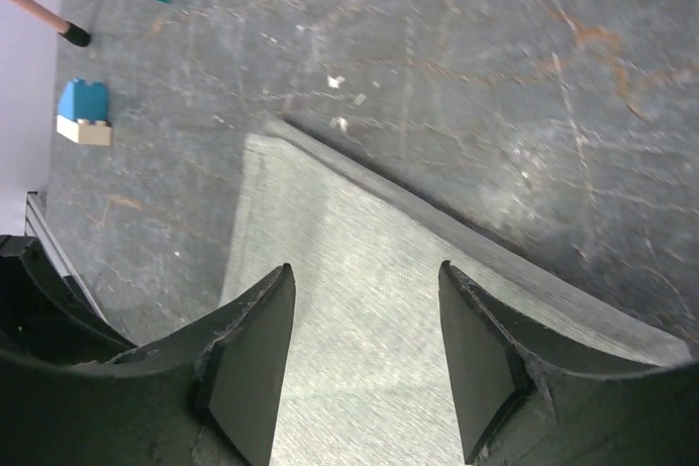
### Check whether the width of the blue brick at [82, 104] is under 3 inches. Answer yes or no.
Yes.

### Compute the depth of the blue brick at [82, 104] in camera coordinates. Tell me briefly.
Its depth is about 17.5 inches.

